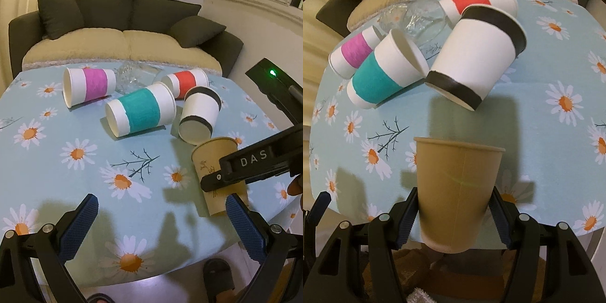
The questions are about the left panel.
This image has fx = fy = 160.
open gripper how much for the black-banded cup @ <200, 114>? Round it.
6cm
